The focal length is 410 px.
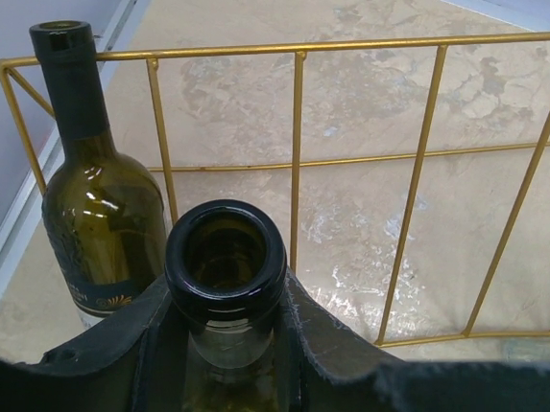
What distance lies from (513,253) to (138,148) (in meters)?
0.405

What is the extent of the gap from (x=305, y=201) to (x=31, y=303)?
29.2cm

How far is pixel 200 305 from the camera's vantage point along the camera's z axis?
0.322 feet

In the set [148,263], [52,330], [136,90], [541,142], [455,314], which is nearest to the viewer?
[148,263]

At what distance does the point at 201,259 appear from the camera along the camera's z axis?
10.1 cm

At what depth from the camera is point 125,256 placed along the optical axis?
25.2 centimetres

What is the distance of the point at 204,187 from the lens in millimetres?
427

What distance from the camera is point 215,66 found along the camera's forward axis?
45.7cm

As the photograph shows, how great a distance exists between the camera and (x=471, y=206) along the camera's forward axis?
442 millimetres

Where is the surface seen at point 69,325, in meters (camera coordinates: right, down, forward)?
(-0.200, 0.116, 0.391)

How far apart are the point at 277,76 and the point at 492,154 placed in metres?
0.249

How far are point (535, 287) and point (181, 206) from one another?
368mm

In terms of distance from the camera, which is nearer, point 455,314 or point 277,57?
point 455,314

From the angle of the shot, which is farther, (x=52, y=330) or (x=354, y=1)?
(x=354, y=1)

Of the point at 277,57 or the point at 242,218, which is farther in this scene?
the point at 277,57

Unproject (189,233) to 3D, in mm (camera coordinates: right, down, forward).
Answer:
(-19, 6, 93)

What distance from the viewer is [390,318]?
0.412 metres

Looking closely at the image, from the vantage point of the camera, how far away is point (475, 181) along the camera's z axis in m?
0.448

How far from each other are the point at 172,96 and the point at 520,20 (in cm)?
42.3

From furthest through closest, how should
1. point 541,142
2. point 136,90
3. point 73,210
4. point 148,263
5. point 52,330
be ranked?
point 136,90 > point 52,330 > point 541,142 > point 148,263 > point 73,210

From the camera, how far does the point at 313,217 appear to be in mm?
428

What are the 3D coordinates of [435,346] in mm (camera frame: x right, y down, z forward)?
(155, 137, 409)

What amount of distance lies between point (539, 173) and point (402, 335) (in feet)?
0.761
